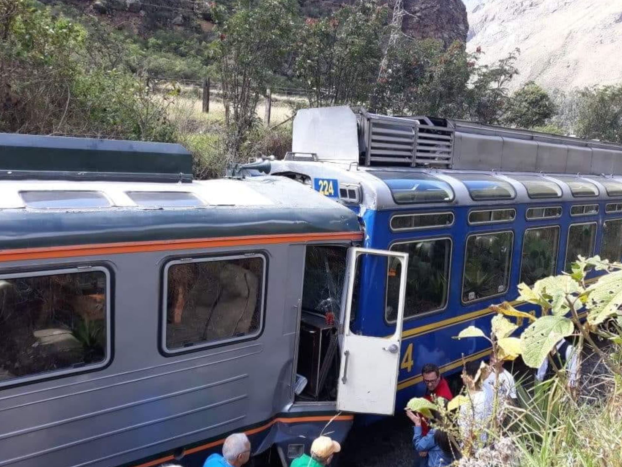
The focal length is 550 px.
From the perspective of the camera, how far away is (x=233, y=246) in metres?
4.30

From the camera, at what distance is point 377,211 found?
17.1 ft

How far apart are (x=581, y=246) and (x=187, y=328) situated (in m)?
6.46

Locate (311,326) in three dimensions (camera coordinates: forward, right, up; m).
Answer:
(5.20, 0.01, -0.88)

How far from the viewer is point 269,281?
4.58 m

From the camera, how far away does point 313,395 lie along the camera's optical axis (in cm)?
513

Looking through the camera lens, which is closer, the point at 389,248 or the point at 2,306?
the point at 2,306

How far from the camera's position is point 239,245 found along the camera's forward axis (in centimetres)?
433

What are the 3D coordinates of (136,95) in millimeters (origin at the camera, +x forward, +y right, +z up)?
(11132, -3501, 2766)

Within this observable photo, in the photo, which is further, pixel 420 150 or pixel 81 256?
pixel 420 150

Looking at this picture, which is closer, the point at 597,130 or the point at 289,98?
the point at 289,98

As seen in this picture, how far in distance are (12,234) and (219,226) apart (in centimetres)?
142

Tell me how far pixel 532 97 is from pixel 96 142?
24403mm

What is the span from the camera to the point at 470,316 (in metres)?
6.43

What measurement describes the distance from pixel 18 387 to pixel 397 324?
312 cm

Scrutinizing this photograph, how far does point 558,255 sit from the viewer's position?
7694mm

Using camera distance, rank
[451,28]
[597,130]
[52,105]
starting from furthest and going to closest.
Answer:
[451,28] > [597,130] > [52,105]

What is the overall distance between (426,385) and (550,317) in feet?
10.8

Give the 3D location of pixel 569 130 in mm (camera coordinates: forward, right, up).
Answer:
(32071, 15077, 5995)

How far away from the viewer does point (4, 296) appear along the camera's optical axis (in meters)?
3.31

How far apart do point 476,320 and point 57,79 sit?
7851 millimetres

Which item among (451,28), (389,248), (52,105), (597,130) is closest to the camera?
(389,248)

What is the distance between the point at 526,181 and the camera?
7215mm
